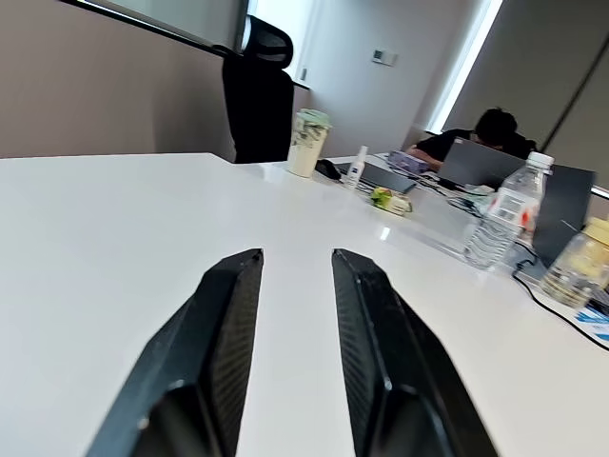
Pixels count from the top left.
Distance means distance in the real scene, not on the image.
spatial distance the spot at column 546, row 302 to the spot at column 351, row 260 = 0.699 m.
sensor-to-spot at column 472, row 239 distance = 0.614 m.
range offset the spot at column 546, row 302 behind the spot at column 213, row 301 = 0.519 m.
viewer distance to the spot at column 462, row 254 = 0.633 m.
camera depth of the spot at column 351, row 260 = 0.084 m.
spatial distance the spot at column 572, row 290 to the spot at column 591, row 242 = 0.106 m.
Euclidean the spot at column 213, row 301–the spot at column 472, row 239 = 0.664 m.
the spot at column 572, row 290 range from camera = 0.596 m.
